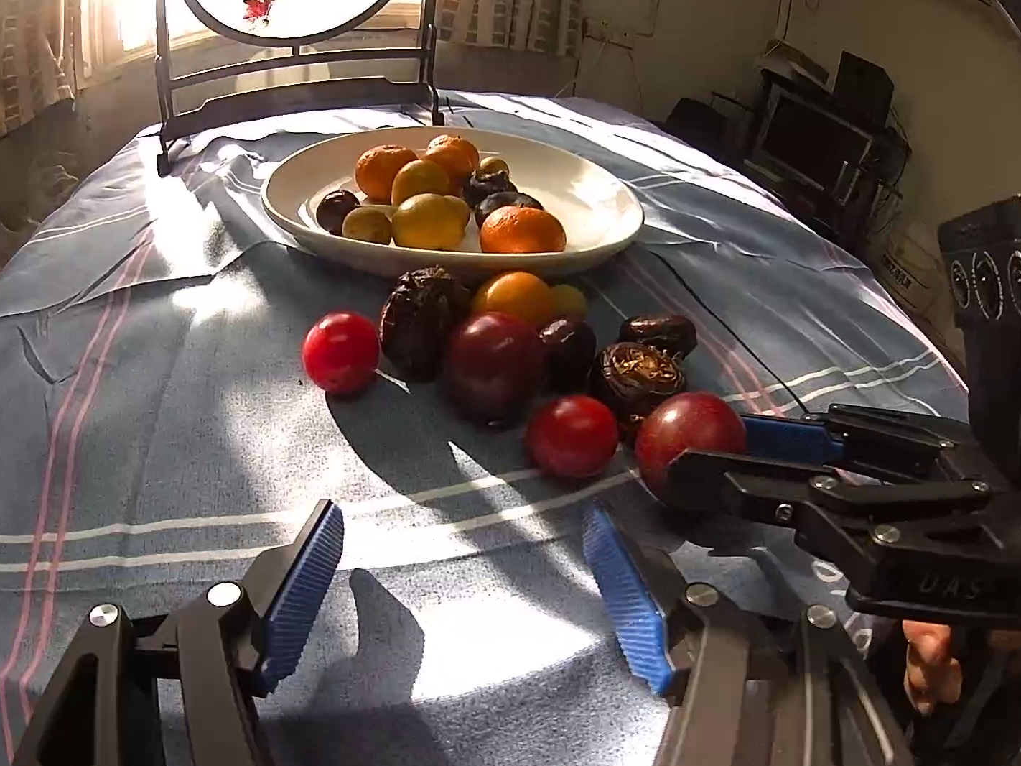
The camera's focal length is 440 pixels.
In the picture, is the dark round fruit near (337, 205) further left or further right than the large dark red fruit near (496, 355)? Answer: left
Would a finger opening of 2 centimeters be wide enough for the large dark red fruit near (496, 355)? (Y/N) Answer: N
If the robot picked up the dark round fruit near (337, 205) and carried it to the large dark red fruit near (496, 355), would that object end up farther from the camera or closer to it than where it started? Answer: closer
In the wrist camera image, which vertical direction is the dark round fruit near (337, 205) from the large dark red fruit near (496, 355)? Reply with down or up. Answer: up
